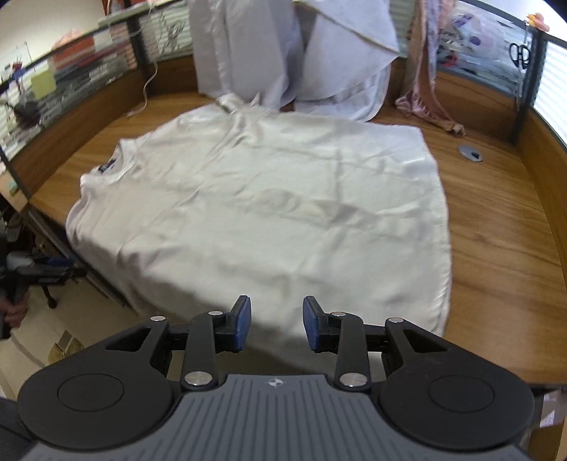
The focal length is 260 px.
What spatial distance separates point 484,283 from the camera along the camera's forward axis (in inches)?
10.61

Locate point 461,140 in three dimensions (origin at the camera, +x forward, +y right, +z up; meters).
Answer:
(0.482, 0.438, 0.226)

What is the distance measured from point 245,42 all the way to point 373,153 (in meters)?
0.393

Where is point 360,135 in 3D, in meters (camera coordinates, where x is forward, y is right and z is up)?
(0.494, 0.173, 0.204)

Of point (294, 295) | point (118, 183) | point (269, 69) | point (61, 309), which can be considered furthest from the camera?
point (61, 309)

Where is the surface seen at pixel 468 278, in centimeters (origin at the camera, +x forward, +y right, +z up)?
(28.0, 25.3, -5.5)

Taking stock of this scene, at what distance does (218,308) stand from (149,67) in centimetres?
91.9

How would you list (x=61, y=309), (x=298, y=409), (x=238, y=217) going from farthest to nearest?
(x=61, y=309) → (x=238, y=217) → (x=298, y=409)

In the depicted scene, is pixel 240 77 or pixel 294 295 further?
pixel 240 77

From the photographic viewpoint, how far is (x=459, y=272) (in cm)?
28.7

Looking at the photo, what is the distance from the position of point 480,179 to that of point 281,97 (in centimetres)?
48.0

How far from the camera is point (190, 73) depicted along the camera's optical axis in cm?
70.8

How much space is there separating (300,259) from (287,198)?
111 millimetres

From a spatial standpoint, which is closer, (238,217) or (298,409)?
(298,409)

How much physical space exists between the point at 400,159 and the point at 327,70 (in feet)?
0.934

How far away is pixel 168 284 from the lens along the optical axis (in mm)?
321

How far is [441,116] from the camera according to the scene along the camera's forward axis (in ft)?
1.711

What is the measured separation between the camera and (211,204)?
393 millimetres

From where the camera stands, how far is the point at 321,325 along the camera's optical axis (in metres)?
0.095

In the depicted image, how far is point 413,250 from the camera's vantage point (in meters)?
0.314

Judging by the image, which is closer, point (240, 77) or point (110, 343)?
point (110, 343)

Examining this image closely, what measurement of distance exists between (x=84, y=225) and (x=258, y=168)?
0.332 metres

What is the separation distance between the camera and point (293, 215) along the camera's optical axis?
36.8cm
